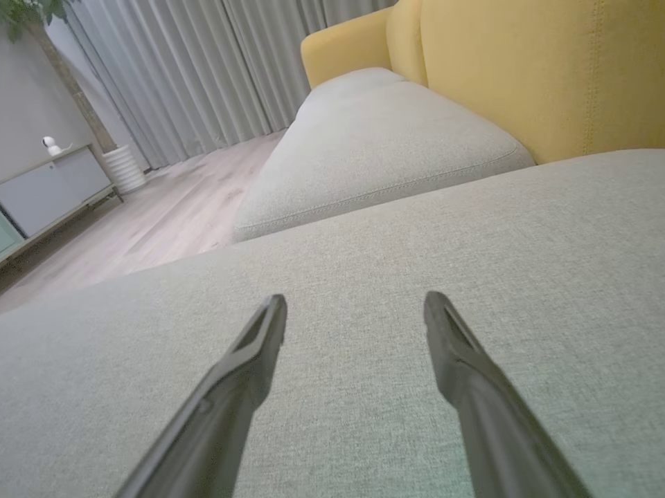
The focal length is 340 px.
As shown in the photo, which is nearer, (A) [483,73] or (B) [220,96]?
(A) [483,73]

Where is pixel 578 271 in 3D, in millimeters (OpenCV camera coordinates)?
(163, 15, 215)

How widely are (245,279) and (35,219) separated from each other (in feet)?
8.174

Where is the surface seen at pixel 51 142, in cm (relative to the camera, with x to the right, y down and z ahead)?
(-202.9, -77.2, 256.8)

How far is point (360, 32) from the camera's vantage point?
2446 millimetres

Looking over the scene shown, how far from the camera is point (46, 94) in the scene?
108.92 inches

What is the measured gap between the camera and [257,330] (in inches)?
3.64

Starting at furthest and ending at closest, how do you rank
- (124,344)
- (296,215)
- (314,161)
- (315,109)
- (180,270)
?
1. (315,109)
2. (314,161)
3. (296,215)
4. (180,270)
5. (124,344)

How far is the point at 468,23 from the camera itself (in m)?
0.783

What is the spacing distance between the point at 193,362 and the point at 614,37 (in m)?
0.585

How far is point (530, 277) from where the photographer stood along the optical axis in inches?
8.78

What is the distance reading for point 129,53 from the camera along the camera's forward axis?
3.336m

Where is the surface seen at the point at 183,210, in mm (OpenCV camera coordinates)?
(-894, -228, 2117)

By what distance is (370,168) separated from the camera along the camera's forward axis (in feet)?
1.984

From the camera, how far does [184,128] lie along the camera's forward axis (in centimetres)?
365.1

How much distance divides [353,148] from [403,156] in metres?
0.128

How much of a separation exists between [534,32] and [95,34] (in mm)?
4019

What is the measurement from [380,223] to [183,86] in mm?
3768

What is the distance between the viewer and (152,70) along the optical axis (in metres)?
3.390

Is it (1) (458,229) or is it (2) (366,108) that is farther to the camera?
(2) (366,108)

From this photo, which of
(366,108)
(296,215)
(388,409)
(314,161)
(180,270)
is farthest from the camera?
(366,108)

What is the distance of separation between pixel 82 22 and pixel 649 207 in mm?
4344

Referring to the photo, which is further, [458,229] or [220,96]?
[220,96]
